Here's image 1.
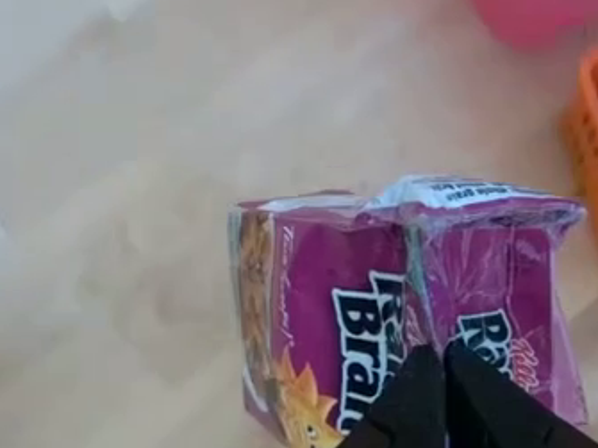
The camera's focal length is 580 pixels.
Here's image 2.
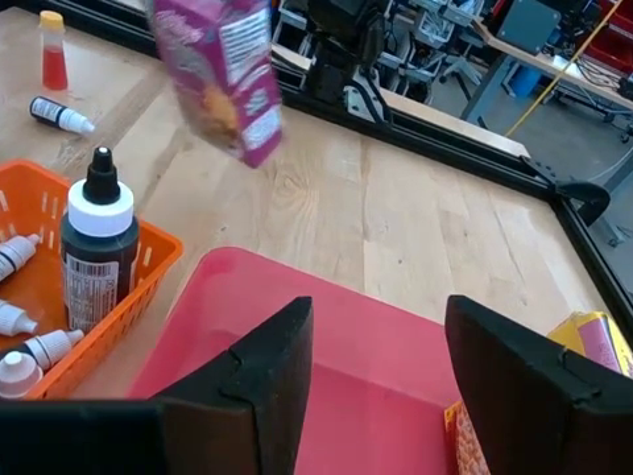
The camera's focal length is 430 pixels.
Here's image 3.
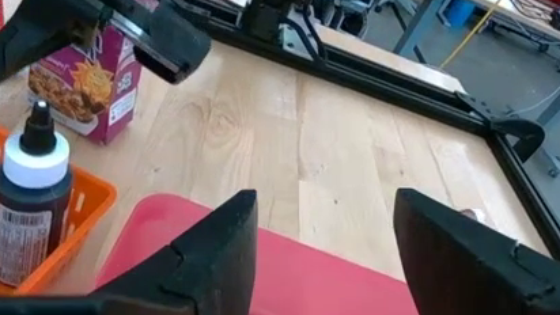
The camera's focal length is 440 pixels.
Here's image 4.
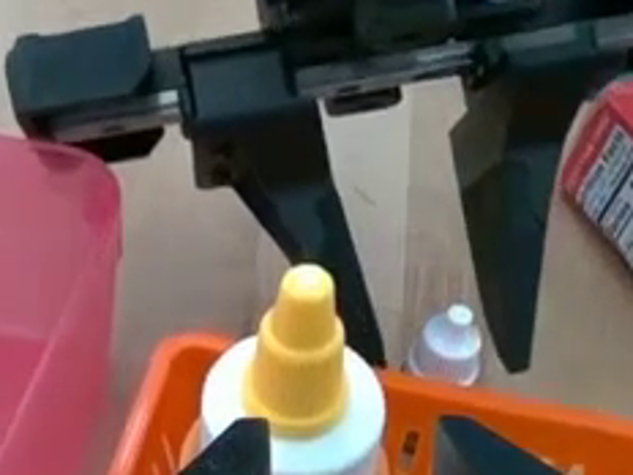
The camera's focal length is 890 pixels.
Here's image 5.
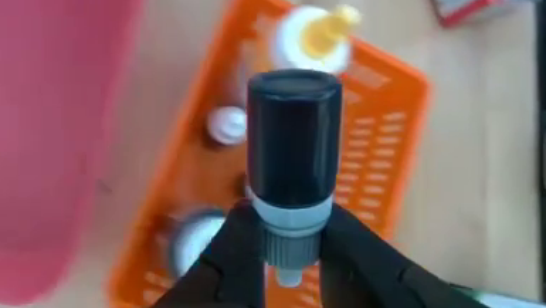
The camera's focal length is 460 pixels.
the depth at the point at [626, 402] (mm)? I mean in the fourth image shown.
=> approx. 256 mm
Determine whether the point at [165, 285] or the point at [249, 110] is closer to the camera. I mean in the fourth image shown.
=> the point at [249, 110]
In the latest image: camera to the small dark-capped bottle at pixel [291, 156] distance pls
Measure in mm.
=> approx. 85 mm
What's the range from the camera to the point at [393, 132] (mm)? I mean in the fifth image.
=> approx. 244 mm
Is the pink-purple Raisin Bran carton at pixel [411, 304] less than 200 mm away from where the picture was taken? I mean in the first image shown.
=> yes
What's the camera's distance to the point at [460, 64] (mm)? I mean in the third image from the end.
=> approx. 3455 mm
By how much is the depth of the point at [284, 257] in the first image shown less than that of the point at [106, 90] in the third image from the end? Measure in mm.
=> 179 mm
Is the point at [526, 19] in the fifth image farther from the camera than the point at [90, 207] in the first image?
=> yes
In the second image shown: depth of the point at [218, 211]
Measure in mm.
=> approx. 366 mm
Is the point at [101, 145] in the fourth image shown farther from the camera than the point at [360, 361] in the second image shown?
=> no
